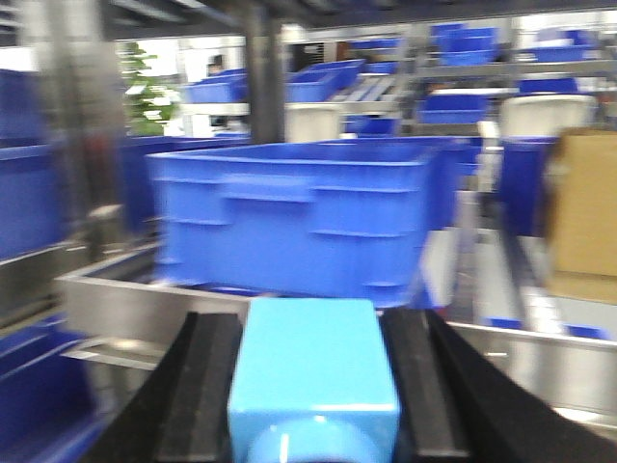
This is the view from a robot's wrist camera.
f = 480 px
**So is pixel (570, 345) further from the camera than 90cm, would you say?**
No.

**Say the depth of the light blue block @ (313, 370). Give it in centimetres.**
8.6cm.

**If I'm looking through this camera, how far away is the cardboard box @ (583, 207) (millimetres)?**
504mm.

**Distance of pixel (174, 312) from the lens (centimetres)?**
53.9cm.

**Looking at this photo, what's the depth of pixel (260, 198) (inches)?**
21.3in.

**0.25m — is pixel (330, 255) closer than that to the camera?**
No.

